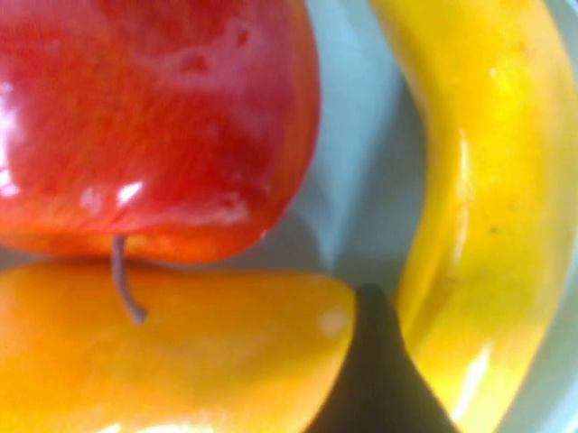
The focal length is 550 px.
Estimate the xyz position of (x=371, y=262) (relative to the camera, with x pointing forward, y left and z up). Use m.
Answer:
(0.121, -0.019, -0.008)

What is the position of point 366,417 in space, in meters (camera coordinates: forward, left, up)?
(0.068, -0.010, -0.023)

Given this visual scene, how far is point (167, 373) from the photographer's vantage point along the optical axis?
0.337 ft

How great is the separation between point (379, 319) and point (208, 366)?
0.109ft

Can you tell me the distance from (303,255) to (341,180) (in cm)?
1.9

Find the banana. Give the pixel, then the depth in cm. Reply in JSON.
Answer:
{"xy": [479, 180], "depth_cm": 9.8}

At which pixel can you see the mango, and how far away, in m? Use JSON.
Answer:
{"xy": [163, 353], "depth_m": 0.104}

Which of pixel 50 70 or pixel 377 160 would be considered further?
pixel 377 160

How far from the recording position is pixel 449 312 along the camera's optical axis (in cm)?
10.3

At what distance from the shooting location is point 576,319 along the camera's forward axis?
11.8cm

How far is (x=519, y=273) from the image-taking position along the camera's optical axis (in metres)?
0.102

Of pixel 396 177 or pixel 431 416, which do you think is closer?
pixel 431 416

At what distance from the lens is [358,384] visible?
7.7 centimetres

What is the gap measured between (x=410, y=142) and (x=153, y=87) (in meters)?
0.055

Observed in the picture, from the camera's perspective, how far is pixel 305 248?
0.122 meters

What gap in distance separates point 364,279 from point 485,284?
28mm

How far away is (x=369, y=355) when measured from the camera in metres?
0.085

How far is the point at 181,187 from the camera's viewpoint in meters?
0.092
